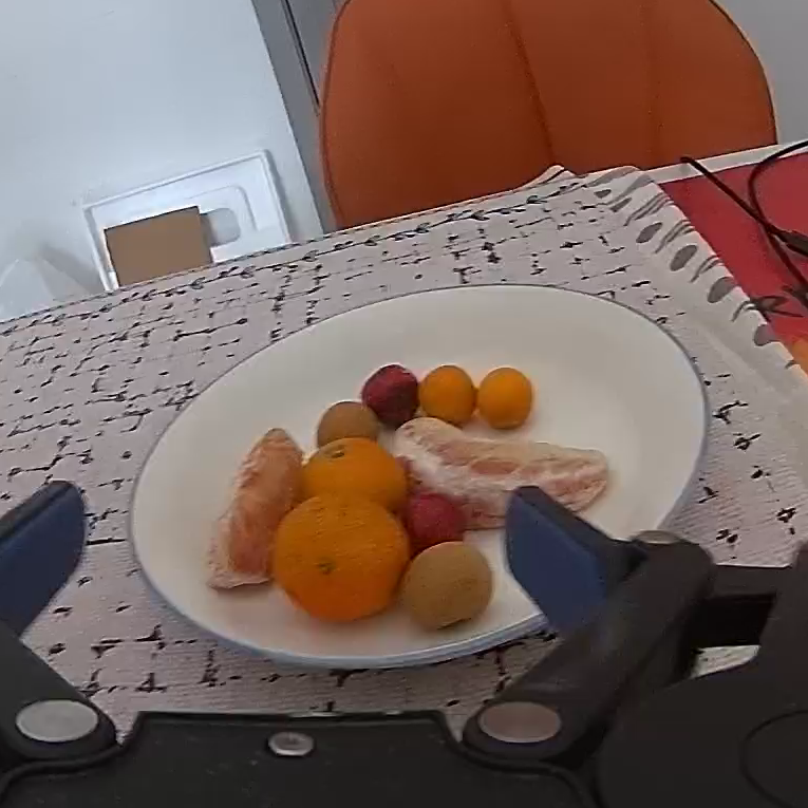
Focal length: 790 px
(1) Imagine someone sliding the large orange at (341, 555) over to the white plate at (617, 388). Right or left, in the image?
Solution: right
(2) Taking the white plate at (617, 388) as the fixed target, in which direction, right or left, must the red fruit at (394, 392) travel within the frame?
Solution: right
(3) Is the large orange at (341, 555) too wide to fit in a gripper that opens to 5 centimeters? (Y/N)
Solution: N
